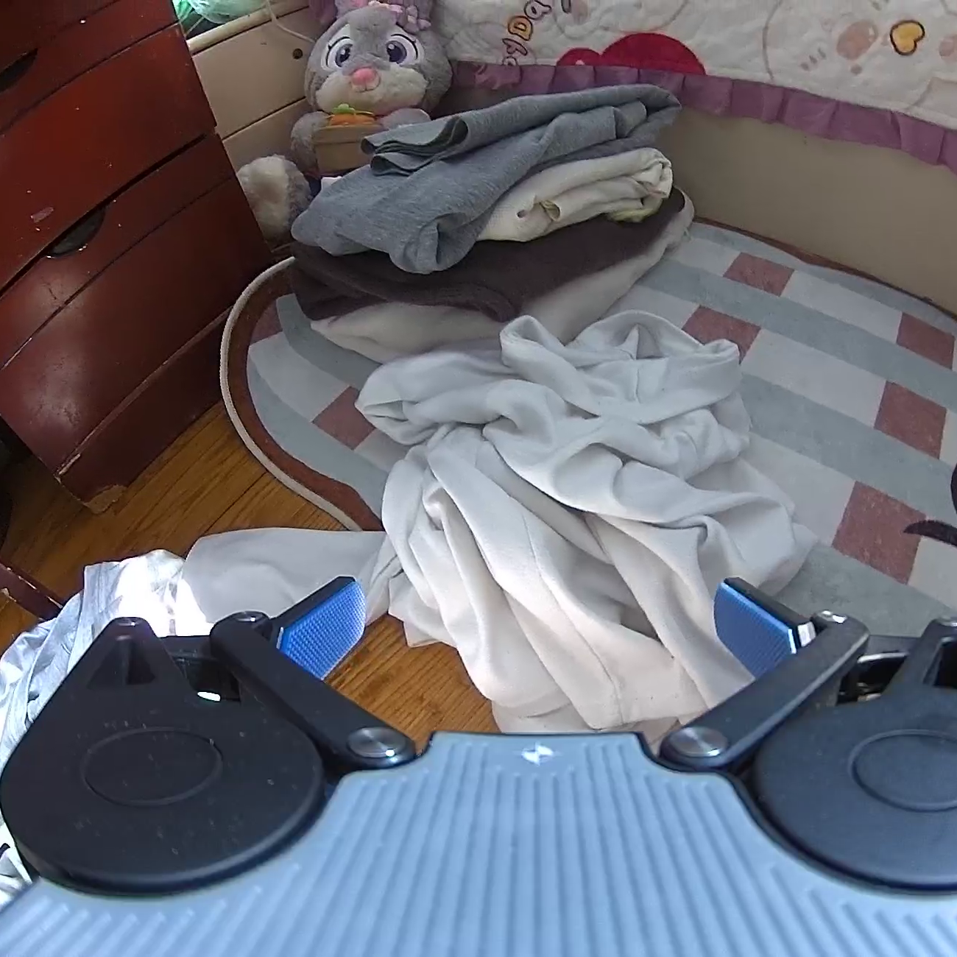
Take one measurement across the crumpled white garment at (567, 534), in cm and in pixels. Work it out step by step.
True size ≈ 28.2 cm
Edges: (390, 596), (758, 469)
Size in the image = √((758 − 390)² + (596 − 469)²) = 389 px
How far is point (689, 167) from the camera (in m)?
0.611
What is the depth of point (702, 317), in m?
0.522
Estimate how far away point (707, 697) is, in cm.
28.3
